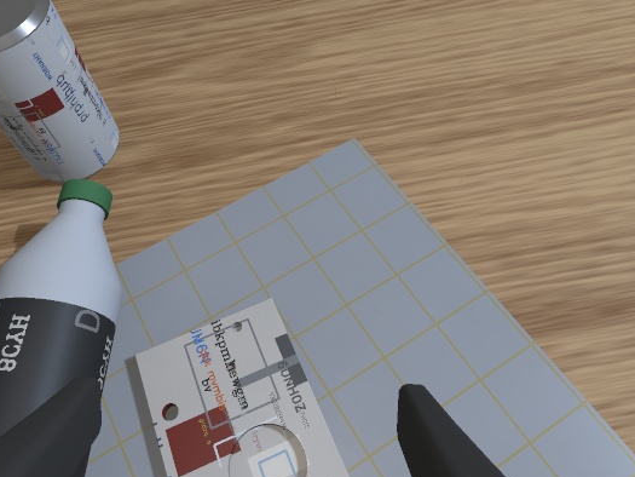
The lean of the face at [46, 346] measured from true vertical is 60°.
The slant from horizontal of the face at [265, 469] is 0°.
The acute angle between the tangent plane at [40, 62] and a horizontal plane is 90°.
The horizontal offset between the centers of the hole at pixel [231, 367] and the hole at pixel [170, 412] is 0.04 m.
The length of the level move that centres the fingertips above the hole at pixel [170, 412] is 0.06 m.
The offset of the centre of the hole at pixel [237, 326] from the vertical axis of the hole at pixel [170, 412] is 0.06 m.
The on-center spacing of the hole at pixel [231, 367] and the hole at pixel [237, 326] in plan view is 0.02 m.
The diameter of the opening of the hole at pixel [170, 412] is 0.01 m.
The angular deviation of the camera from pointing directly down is 28°.
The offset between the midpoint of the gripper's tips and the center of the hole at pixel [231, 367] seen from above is 0.05 m.
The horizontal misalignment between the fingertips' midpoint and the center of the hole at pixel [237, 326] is 0.07 m.
